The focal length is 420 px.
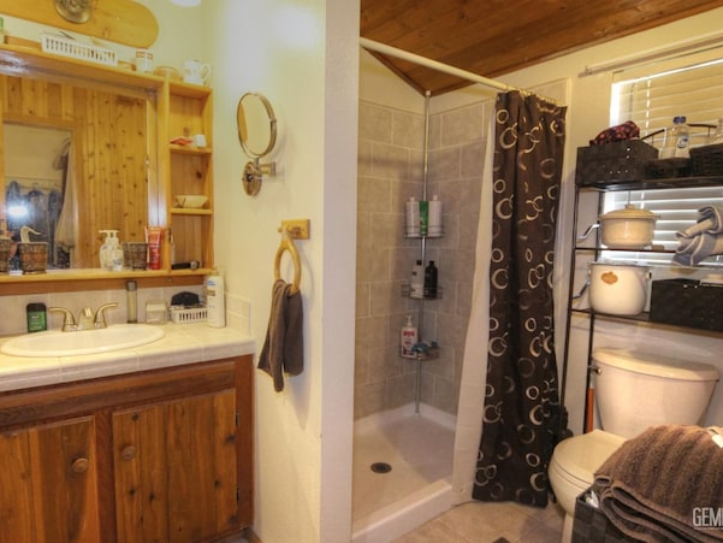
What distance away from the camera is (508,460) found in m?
2.05

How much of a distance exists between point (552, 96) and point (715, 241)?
108cm

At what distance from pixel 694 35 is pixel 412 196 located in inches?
61.5

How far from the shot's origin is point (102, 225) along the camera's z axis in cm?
190

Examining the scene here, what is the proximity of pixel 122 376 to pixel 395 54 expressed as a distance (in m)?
1.56

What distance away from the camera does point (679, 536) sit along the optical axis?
92cm

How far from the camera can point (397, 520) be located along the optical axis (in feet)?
5.99

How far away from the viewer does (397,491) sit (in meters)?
2.10

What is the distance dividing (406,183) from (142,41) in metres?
1.63

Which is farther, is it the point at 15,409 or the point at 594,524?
the point at 15,409

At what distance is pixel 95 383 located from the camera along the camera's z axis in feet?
4.70

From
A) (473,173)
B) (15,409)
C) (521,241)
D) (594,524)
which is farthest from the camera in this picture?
(473,173)

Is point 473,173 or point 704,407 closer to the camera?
point 704,407

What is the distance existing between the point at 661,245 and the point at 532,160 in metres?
0.67

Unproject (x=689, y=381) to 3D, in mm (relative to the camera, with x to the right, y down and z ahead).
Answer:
(1233, 411, 1609)

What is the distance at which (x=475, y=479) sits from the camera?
206 centimetres

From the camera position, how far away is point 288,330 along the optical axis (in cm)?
143

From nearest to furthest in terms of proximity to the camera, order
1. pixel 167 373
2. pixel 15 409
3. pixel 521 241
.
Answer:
1. pixel 15 409
2. pixel 167 373
3. pixel 521 241

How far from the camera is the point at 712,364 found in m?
1.73

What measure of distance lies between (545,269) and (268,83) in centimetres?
146

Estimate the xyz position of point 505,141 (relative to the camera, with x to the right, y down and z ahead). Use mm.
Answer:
(652, -587, 1923)

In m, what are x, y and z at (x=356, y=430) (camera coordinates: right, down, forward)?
(-0.03, 1.01, 2.70)
